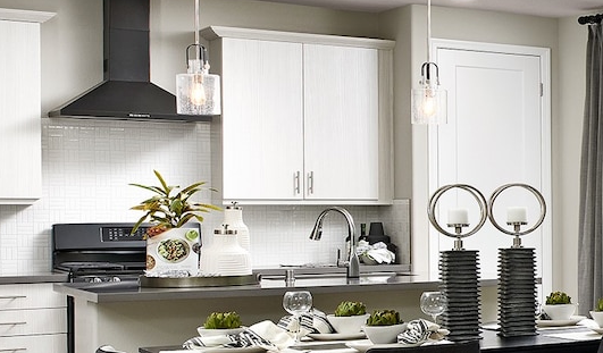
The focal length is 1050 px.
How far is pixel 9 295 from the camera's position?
16.8 feet

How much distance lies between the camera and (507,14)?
269 inches

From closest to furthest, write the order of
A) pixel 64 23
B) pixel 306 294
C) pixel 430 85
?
pixel 306 294, pixel 430 85, pixel 64 23

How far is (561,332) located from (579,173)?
3326mm

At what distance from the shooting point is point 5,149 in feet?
17.6

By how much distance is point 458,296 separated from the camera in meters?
3.42

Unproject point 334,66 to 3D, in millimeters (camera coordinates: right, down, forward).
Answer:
(198, -663, 6319)

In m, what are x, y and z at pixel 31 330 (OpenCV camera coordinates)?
(-1.34, 0.77, 5.18)

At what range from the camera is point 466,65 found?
21.8 feet

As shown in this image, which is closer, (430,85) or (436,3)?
(430,85)

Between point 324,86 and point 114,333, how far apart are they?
8.72ft

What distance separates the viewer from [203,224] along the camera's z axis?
20.0 feet

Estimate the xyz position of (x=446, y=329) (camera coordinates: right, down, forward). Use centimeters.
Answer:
(48, 51, 348)

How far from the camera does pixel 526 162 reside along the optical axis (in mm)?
6877

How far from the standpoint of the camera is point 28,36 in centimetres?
543

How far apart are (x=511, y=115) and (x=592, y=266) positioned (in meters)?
1.09

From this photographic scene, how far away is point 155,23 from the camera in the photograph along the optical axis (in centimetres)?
597

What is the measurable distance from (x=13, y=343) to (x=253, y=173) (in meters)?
1.67

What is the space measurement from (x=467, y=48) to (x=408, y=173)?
0.92 metres

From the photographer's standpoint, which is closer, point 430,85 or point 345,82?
point 430,85

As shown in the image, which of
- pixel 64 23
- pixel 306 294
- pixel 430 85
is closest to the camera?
pixel 306 294

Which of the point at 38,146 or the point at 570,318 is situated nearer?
the point at 570,318

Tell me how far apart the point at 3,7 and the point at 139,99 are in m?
0.86
